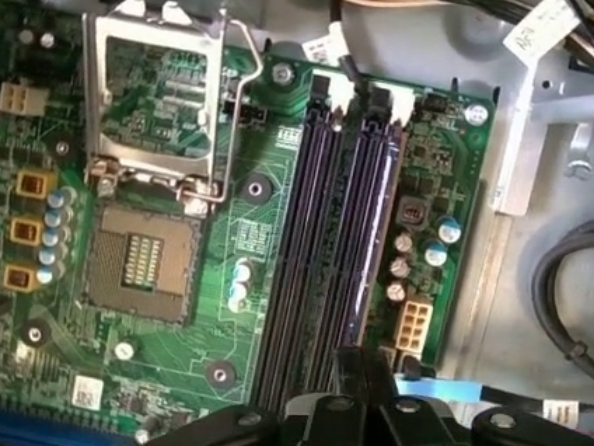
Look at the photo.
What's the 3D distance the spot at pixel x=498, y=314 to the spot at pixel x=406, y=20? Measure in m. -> about 0.122 m
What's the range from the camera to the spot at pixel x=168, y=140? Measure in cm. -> about 20.8 cm
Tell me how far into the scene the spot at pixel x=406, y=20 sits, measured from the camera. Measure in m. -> about 0.202 m
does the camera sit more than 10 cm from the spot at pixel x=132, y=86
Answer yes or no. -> yes
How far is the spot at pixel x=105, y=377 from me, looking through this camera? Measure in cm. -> about 22.7 cm
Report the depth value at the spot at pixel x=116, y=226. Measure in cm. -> about 21.3 cm
